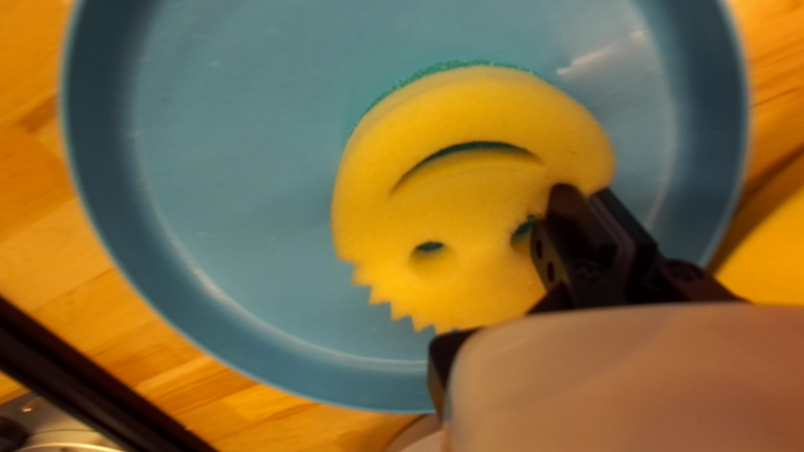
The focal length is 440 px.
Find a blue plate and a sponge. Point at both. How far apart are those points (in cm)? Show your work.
Blue plate: at (219, 90), depth ≈ 16.6 cm
Sponge: at (465, 145), depth ≈ 14.8 cm
Difference across the image ≈ 9.2 cm
Depth difference = 16.6 - 14.8 = 1.8 cm
Straight-line distance = √(difference across the image² + depth difference²) = √(9.2² + 1.8²) = 9.4 cm
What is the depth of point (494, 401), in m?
0.07
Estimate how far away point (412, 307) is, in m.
0.18
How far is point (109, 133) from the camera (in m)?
0.17
